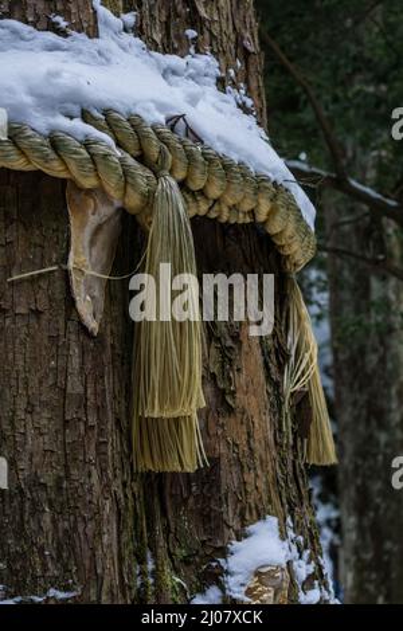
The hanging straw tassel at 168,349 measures 0.1 m across.
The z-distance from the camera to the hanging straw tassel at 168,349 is 2.6 m.
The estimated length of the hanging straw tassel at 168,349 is 0.5 m.
